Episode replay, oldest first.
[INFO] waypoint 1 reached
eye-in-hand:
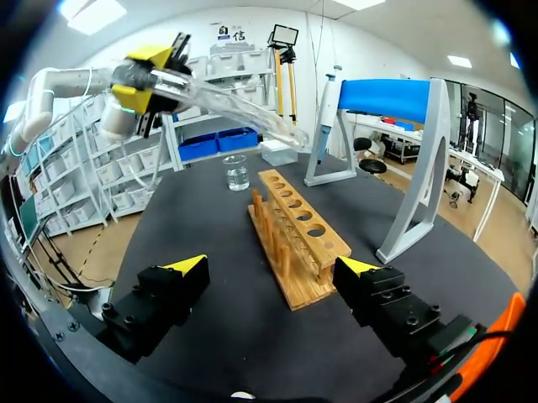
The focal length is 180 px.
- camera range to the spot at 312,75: 214 centimetres
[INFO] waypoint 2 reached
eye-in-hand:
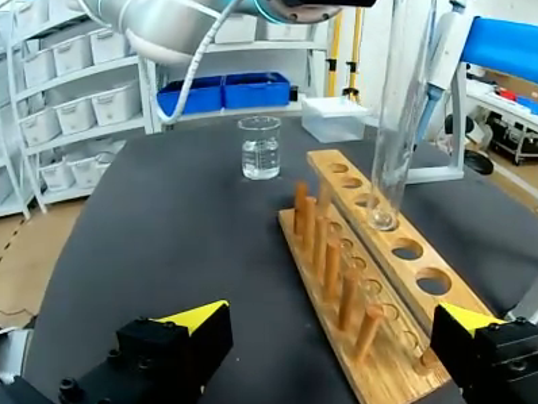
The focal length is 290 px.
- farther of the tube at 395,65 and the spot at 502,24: the spot at 502,24
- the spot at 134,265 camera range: 29 centimetres
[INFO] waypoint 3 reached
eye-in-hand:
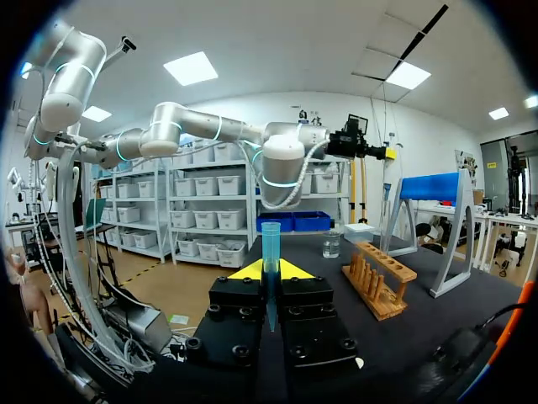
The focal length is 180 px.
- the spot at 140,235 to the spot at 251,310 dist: 308 centimetres
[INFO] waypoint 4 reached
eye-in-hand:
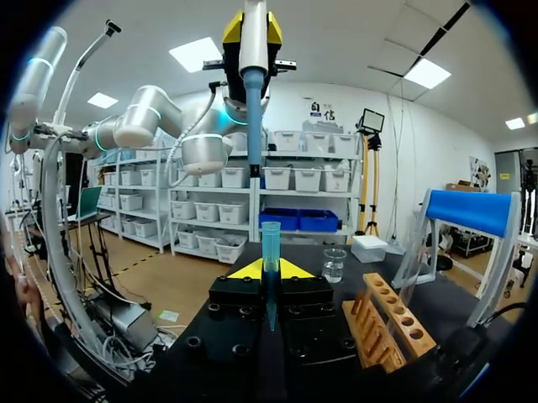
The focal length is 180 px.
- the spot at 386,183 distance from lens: 221 centimetres
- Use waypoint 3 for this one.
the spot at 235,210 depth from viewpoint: 229 centimetres
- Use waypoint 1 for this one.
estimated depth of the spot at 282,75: 200 centimetres
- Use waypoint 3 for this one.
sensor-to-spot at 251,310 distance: 7 centimetres
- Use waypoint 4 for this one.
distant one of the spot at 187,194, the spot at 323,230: the spot at 187,194
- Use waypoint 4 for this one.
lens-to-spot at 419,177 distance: 215 centimetres
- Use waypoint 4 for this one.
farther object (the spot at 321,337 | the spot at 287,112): the spot at 287,112
